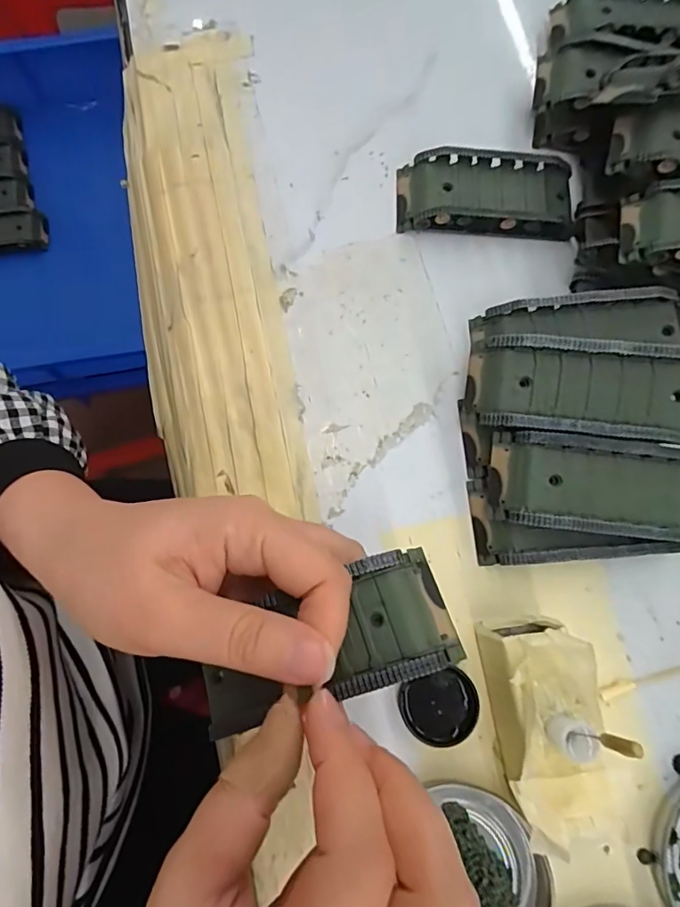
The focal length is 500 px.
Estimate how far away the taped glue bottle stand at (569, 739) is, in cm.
21.6
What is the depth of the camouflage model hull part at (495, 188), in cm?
28.7
